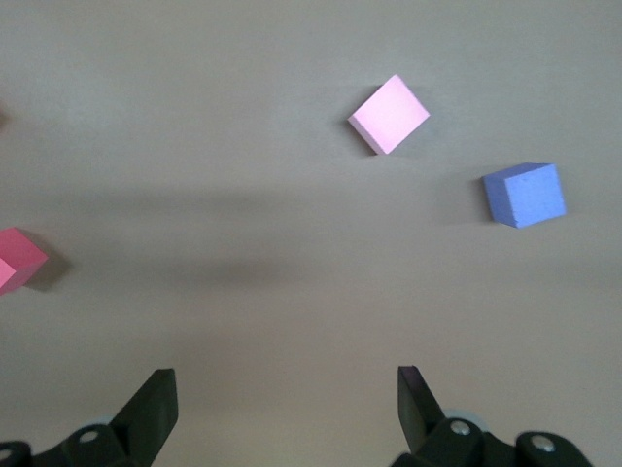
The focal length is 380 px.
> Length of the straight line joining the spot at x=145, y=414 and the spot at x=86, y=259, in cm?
46.6 cm
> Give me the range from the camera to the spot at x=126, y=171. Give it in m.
0.484 m
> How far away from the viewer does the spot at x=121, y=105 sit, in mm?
466 mm
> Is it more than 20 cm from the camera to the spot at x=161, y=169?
Yes
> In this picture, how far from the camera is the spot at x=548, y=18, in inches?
17.4 in
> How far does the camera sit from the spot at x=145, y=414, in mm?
120 mm
